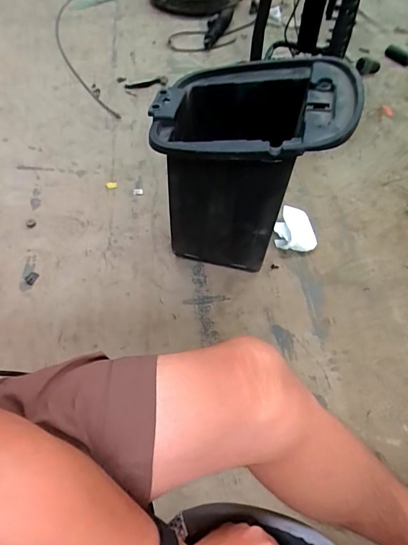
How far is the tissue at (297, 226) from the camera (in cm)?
85.3
